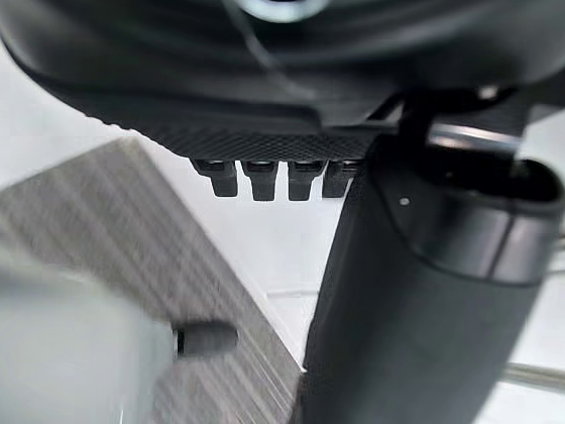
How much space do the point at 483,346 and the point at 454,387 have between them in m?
0.010

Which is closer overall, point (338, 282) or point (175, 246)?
point (338, 282)

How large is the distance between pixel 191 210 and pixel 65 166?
0.243 meters

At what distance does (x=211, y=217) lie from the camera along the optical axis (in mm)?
550

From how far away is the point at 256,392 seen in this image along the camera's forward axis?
0.580m

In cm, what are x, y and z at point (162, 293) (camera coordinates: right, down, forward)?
(-22.9, 15.6, 57.2)

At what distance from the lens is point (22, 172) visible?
0.530 meters

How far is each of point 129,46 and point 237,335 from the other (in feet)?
2.030

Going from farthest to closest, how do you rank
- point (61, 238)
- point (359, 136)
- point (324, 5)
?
point (61, 238) → point (359, 136) → point (324, 5)

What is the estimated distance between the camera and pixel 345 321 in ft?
0.206

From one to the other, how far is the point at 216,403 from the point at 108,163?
513 mm

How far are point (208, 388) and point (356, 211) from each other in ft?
2.023

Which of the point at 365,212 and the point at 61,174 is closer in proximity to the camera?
the point at 365,212

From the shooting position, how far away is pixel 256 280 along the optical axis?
1.783 ft

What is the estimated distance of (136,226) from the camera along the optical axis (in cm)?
59.2

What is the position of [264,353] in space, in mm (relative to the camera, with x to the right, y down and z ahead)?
(-36, 292, 605)

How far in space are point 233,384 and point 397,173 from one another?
63.1 cm

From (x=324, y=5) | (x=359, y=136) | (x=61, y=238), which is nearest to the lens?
(x=324, y=5)

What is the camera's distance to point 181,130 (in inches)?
2.62

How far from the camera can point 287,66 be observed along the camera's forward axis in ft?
0.156

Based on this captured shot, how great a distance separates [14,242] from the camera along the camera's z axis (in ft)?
1.710

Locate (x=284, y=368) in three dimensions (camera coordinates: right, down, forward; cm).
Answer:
(0.4, 32.7, 61.0)

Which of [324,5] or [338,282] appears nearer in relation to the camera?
[324,5]
